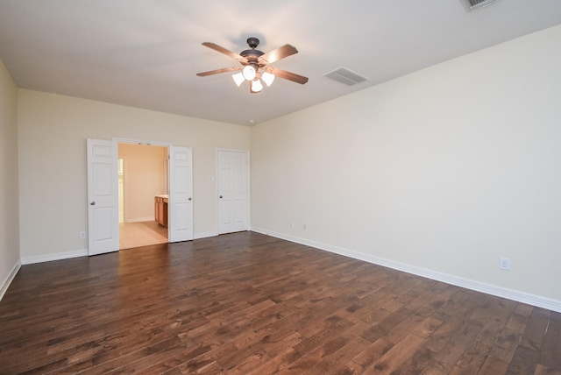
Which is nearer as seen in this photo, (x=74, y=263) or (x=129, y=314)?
(x=129, y=314)

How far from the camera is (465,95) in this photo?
313 centimetres

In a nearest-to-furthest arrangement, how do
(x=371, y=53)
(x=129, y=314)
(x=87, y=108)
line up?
(x=129, y=314) → (x=371, y=53) → (x=87, y=108)

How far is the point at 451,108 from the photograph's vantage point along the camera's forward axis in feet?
10.7

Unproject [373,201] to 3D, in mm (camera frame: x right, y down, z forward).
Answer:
(1518, 221, 4109)

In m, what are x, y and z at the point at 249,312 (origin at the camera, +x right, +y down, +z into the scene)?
(-0.32, 1.28, 2.59)

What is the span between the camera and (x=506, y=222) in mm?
2881

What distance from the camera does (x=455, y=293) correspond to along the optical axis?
3.03 metres

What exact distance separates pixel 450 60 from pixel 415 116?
0.77 metres

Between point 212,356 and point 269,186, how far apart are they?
4530 mm

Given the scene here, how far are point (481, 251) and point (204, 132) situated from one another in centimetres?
560

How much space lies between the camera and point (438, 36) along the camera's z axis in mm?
2689

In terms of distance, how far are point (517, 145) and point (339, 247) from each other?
287 cm

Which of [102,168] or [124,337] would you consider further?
[102,168]

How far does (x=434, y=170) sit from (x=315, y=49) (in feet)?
7.28

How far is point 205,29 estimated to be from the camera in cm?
251

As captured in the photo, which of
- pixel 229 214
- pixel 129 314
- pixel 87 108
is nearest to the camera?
pixel 129 314

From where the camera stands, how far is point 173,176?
18.1 feet

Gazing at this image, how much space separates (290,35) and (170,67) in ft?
5.56

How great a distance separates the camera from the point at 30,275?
3598 mm

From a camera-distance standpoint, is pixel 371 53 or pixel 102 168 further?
pixel 102 168

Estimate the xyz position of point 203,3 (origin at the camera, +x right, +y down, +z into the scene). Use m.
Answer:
(-0.65, -1.57, 2.16)

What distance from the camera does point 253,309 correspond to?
2639mm
